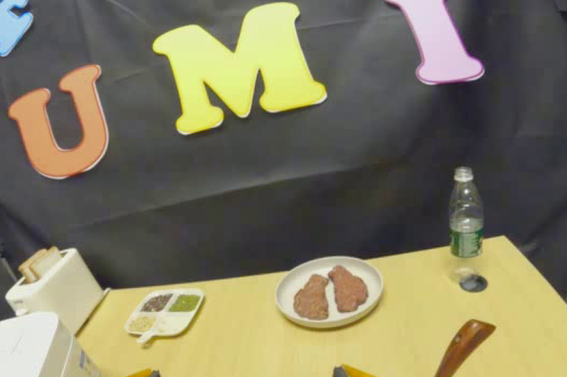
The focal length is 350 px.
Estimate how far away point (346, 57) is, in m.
0.65
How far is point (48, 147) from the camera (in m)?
0.81
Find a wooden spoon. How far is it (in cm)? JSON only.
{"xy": [474, 332], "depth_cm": 22.2}
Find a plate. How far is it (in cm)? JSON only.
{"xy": [339, 317], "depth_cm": 54.1}
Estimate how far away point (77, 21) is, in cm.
64.9
